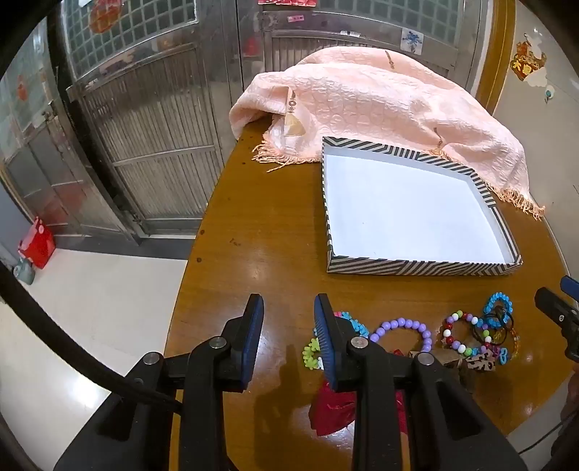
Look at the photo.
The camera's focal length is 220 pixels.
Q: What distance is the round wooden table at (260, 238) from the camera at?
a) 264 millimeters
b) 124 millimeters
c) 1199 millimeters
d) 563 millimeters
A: a
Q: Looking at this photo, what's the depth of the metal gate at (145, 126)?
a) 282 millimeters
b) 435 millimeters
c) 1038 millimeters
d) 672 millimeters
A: d
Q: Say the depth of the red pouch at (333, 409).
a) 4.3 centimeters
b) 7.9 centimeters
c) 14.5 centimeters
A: c
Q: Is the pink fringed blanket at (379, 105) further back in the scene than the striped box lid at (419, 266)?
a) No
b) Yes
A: b
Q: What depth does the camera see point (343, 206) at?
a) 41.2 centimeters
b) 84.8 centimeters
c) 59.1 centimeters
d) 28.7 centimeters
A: d
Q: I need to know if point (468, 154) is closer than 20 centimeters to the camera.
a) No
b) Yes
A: a
